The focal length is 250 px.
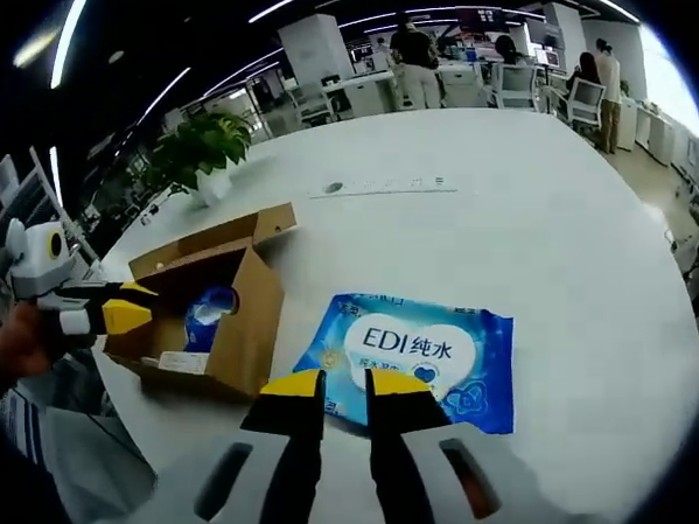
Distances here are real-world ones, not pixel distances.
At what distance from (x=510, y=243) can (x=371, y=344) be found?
0.224 metres

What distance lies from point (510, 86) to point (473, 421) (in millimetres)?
2482

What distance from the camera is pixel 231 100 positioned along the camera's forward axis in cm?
456.0

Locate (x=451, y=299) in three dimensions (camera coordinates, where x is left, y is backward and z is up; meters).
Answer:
(-0.109, -0.248, -0.040)

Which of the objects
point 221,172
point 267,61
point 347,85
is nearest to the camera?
point 221,172

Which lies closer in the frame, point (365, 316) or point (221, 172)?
point (365, 316)

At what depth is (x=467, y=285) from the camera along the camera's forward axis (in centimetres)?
25.3

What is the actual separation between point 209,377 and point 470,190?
43.4cm

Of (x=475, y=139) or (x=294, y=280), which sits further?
(x=475, y=139)

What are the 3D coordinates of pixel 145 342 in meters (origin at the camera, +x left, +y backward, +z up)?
(0.366, -0.311, -0.145)

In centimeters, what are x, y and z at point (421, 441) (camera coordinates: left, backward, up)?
(-2.1, -5.6, -5.3)

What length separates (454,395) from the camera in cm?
15.0

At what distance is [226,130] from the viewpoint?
0.591 meters

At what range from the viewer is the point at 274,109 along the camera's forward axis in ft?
15.399

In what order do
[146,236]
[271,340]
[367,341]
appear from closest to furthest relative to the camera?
1. [367,341]
2. [271,340]
3. [146,236]

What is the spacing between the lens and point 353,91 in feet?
8.252

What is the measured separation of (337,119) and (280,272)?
332.4 cm

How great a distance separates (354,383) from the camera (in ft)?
0.590

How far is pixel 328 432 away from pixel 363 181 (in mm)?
432

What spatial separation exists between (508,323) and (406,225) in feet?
0.701

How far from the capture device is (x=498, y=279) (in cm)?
24.3

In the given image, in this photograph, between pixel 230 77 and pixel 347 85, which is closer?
pixel 347 85

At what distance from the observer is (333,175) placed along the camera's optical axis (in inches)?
21.21
